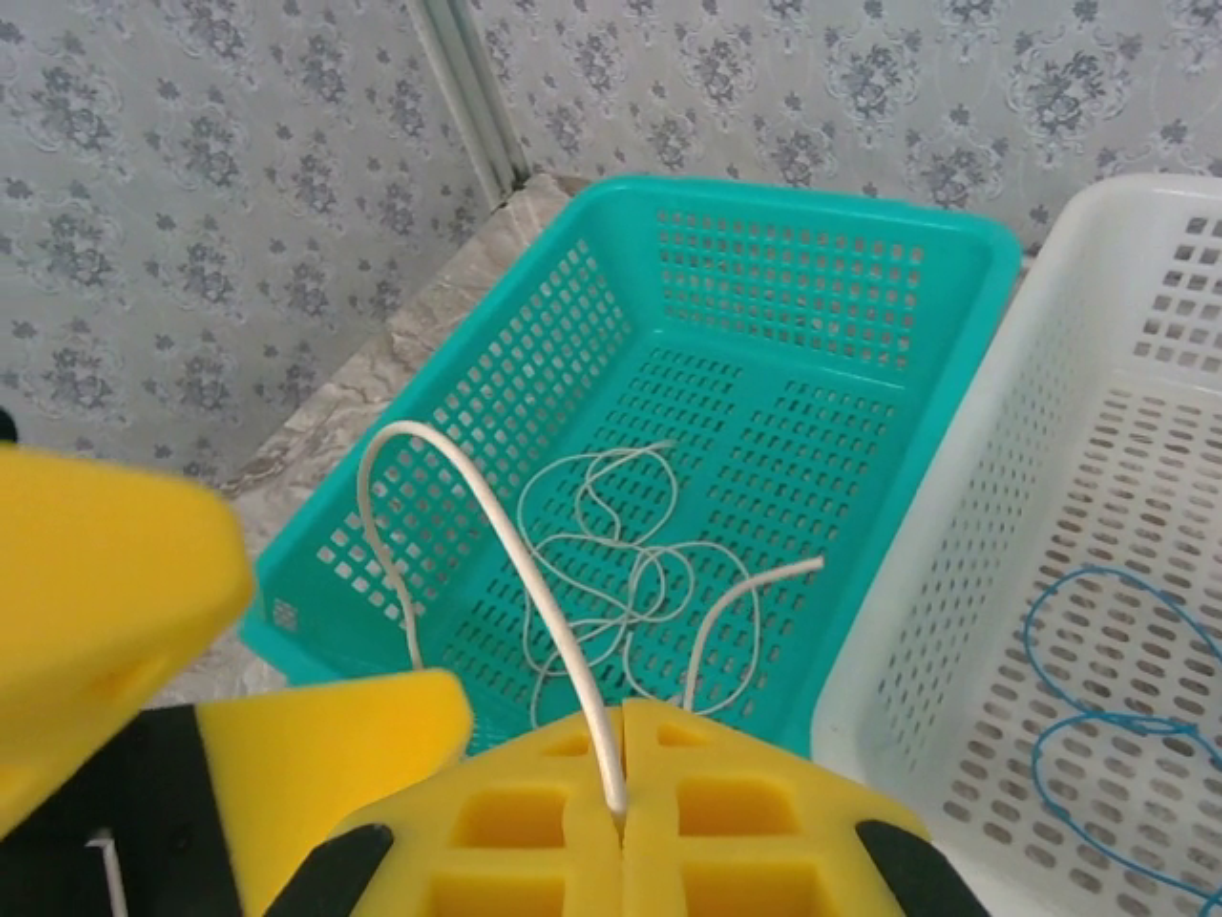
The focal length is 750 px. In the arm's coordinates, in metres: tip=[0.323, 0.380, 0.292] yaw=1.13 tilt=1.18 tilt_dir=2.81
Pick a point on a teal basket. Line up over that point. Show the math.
Teal basket: at (842, 285)
Spot straight below the gripper: below the image
Error right in the image ≈ 0.087 m
Error up in the image ≈ 0.323 m
Image right, in the arm's axes = (cos(yaw), sin(yaw)) = (cos(1.13), sin(1.13)) = (0.427, 0.904)
Image up, in the arm's axes = (-sin(yaw), cos(yaw)) = (-0.904, 0.427)
Move = error right * image right + error up * image up = 0.087 * (0.427, 0.904) + 0.323 * (-0.904, 0.427) = (-0.255, 0.217) m
New position = tip + move = (0.323, 0.380) + (-0.255, 0.217) = (0.068, 0.597) m
Length of the move = sqrt((-0.255)^2 + 0.217^2) = 0.335 m
Lined up to begin with (within 0.02 m)? 0.335 >= 0.02, so no
